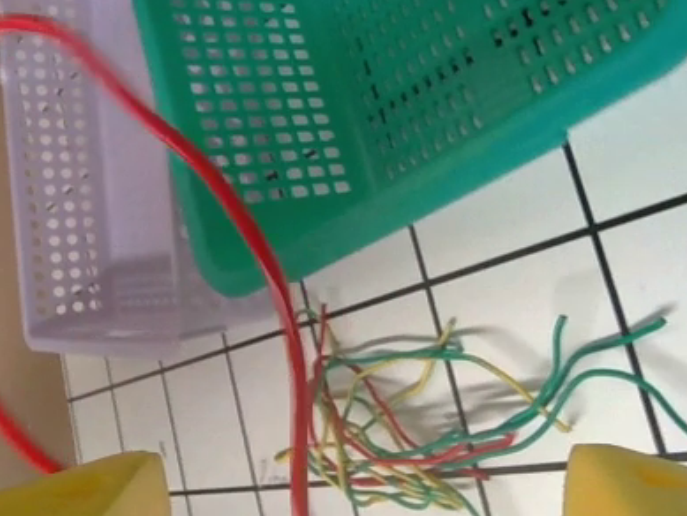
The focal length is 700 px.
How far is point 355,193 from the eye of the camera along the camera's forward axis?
0.39m

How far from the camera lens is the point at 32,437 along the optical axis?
77.1 centimetres

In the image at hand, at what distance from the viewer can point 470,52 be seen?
0.34 metres

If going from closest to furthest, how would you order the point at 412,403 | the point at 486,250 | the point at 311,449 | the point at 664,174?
the point at 664,174, the point at 486,250, the point at 412,403, the point at 311,449

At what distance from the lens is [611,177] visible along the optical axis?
298mm

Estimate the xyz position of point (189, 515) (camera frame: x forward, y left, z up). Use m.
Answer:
(0.570, 0.124, -0.206)

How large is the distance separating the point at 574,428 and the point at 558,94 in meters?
0.18

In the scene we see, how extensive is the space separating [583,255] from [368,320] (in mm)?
142

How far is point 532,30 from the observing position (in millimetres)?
315

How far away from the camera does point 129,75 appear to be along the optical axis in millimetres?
589

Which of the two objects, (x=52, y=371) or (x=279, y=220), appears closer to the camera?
(x=279, y=220)

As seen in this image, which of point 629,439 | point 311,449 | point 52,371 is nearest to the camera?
point 629,439

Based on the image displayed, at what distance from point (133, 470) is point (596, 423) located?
10.69 inches

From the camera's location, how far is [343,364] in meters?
0.42

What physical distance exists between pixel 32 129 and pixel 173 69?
0.988 ft

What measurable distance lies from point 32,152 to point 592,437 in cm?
50.3

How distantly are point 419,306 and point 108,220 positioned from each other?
14.04 inches

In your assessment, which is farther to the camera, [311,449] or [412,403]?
[311,449]

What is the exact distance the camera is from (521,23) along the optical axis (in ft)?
1.04

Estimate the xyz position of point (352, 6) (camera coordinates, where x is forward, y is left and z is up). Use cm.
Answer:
(39.4, -0.5, 14.5)

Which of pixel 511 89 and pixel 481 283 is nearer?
pixel 511 89

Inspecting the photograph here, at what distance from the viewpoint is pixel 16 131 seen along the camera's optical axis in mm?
592

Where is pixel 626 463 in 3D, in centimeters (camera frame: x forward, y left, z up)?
(8.3, -3.3, -2.4)
